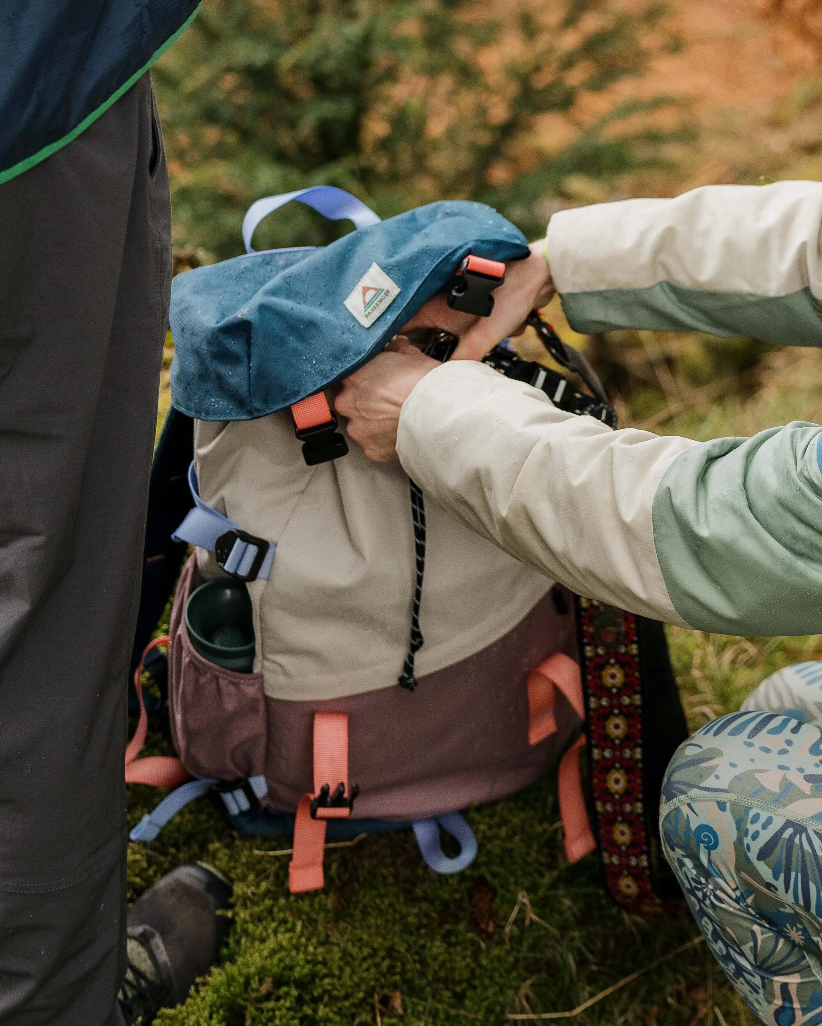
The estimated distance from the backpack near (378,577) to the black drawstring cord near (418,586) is 32mm.
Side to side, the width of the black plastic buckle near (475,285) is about 34mm.
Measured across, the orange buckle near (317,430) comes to 31mm.
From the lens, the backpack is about 1051mm away.
